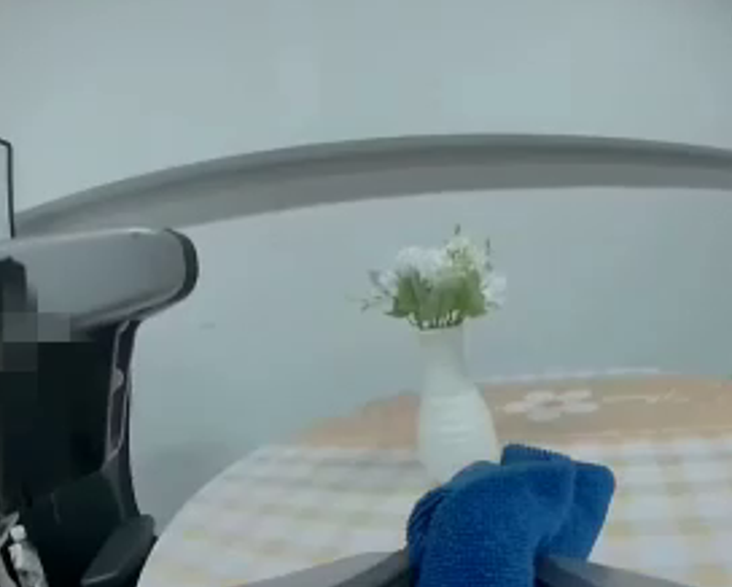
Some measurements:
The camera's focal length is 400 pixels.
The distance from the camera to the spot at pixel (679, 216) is one hundred fifty centimetres.
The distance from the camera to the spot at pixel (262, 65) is one hundred thirty centimetres.
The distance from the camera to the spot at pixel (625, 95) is one hundred thirty-four centimetres.
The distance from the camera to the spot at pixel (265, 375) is one hundred forty-four centimetres.
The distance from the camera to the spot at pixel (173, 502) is one hundred thirty-nine centimetres.
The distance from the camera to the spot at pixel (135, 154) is one hundred twenty-eight centimetres.
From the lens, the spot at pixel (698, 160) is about one hundred fifty-one centimetres away.
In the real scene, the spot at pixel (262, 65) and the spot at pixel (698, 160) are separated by one hundred eighty-eight centimetres, point to point.
